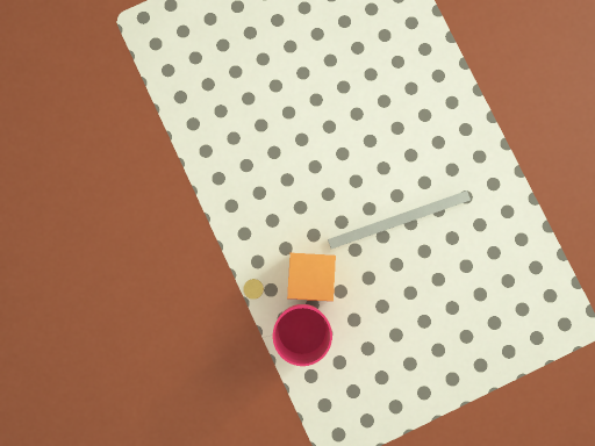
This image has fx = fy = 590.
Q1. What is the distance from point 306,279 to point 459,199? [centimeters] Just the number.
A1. 17

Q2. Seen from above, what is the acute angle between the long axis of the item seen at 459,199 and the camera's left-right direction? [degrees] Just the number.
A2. 19

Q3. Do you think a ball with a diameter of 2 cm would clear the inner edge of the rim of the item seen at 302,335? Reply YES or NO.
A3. YES

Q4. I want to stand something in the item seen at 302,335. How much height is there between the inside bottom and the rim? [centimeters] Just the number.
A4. 5

